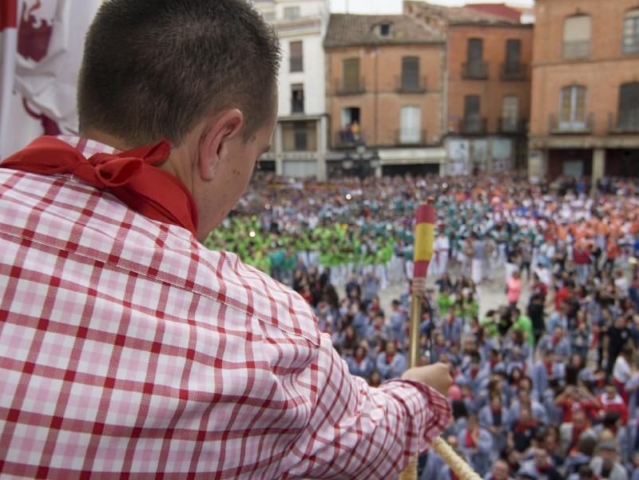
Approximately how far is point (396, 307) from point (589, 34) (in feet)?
74.7

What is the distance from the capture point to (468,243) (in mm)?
16004

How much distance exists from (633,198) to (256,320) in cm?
2529

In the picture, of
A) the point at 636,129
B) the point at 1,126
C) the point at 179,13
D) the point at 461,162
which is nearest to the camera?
the point at 179,13

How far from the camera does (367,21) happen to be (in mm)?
35145

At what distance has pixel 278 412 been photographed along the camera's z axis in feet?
3.37

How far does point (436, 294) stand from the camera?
14.6 metres

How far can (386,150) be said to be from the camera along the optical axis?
33.7 m

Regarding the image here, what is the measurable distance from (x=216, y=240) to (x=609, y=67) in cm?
2093

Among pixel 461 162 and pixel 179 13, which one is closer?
pixel 179 13

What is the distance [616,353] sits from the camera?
9727mm

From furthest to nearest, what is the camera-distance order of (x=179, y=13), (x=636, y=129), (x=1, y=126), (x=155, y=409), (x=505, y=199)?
(x=636, y=129) → (x=505, y=199) → (x=1, y=126) → (x=179, y=13) → (x=155, y=409)

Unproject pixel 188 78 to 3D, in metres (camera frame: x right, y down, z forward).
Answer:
(-0.24, -0.29, 1.11)

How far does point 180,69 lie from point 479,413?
740 centimetres

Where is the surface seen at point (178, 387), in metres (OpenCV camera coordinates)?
(-0.21, 0.22, 0.90)

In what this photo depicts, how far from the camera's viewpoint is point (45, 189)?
1.00 meters

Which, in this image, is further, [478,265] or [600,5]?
[600,5]

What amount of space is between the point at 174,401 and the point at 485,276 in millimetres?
16249

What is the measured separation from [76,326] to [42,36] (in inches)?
101

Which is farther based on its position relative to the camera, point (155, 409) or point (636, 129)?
point (636, 129)

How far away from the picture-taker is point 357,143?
3316 centimetres

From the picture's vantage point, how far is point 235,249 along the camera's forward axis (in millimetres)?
16792

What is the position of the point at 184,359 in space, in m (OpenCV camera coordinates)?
(-0.20, 0.18, 0.93)
